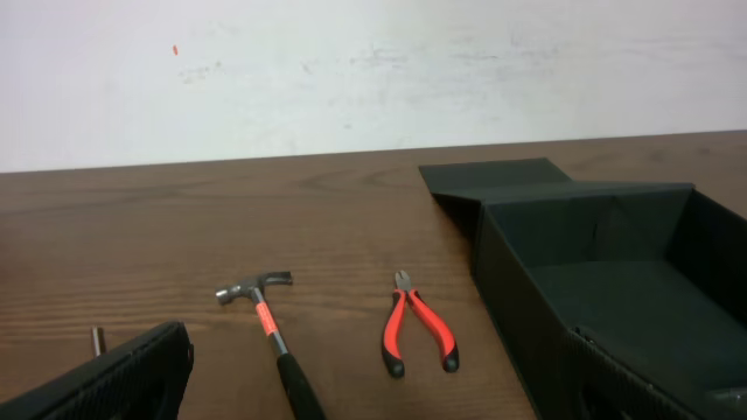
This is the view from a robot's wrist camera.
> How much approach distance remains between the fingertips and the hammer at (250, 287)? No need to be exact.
about 0.21 metres
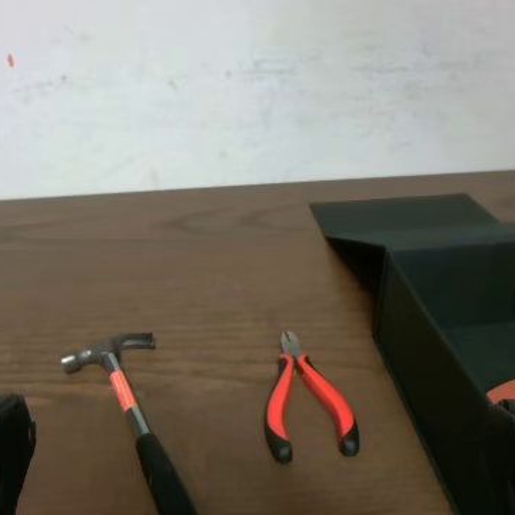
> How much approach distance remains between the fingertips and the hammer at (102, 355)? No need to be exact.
about 0.20 metres
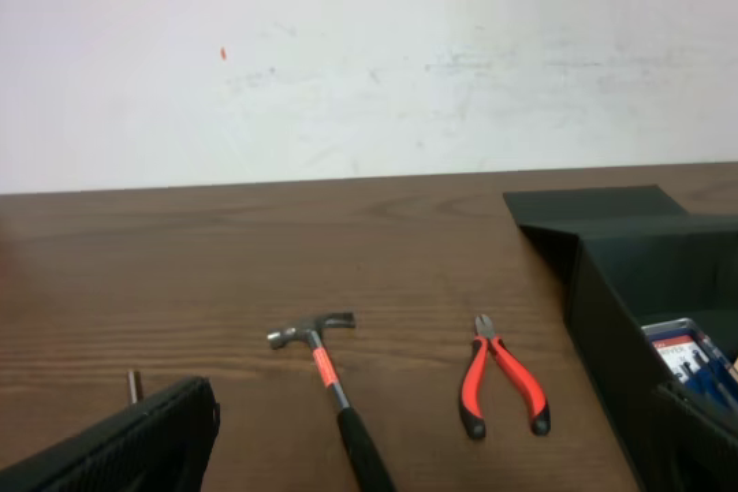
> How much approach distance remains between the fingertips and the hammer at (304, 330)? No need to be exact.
about 0.21 metres
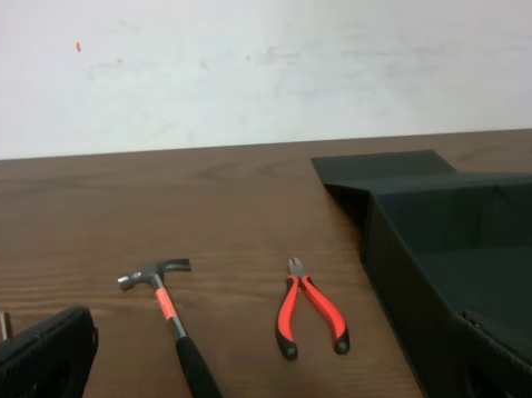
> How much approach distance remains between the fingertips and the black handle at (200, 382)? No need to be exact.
about 0.10 metres
